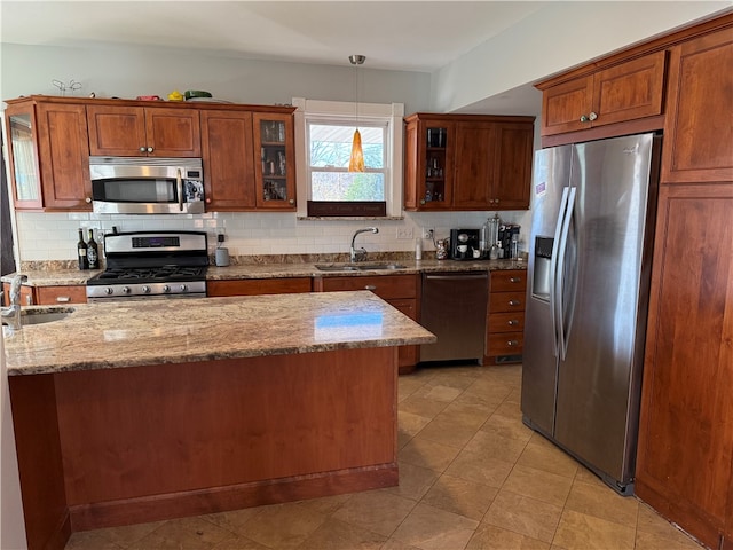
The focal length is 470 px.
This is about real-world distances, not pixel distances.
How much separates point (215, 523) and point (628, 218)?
7.85 feet

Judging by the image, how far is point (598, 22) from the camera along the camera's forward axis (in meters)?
2.50

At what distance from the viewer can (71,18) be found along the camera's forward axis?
124 inches

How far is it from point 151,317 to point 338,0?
6.96 feet

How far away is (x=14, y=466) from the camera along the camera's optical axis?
1456mm

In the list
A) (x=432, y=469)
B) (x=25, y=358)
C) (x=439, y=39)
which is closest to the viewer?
(x=25, y=358)

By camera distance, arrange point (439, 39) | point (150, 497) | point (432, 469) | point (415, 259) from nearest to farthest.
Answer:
point (150, 497) < point (432, 469) < point (439, 39) < point (415, 259)

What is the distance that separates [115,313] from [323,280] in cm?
175

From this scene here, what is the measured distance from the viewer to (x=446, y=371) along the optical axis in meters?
4.15

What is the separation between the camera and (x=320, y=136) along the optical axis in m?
4.33

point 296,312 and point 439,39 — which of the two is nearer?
point 296,312

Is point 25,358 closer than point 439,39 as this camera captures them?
Yes

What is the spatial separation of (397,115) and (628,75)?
7.79 feet

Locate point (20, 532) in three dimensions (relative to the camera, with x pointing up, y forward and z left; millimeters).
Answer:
(-783, 1438, 1055)

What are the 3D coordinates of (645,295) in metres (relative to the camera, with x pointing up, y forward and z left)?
(-0.10, 2.24, -1.32)

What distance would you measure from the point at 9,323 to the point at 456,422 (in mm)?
2557

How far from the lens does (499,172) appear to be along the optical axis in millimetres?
4336

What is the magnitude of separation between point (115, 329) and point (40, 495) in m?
0.67

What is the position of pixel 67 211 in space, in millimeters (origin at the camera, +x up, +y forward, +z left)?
(492, 3650, 2317)

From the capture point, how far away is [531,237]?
2.94m

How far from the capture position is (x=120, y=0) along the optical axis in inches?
112

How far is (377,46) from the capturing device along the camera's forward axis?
3686 mm

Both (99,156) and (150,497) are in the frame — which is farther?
(99,156)
